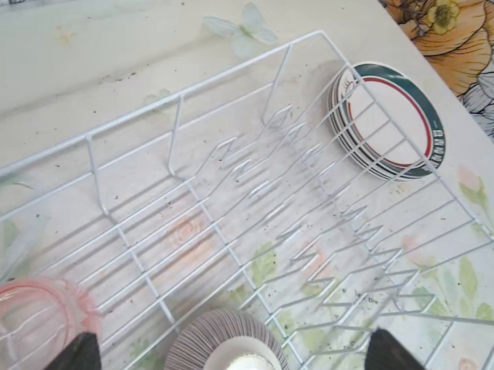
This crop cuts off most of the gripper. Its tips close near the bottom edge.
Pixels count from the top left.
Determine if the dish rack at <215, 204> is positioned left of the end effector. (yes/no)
Yes
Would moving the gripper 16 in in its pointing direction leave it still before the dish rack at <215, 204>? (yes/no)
No
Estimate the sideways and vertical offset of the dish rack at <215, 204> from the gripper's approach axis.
0.7 in to the left / 5.0 in down
